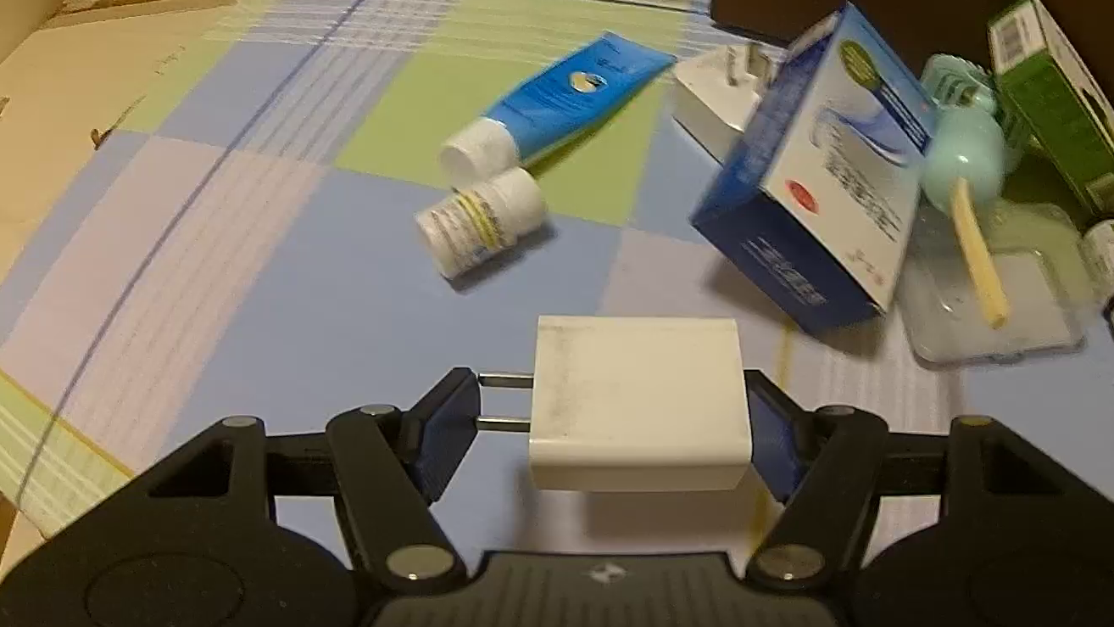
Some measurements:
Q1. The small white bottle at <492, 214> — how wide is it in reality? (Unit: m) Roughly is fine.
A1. 0.03 meters

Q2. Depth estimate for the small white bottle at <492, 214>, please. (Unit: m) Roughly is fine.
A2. 0.23 meters

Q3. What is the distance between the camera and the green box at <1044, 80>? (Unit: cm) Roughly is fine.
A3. 21 centimeters

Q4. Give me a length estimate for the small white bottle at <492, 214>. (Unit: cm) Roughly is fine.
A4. 5 centimeters

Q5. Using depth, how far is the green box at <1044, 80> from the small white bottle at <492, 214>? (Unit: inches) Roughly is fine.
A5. 9 inches

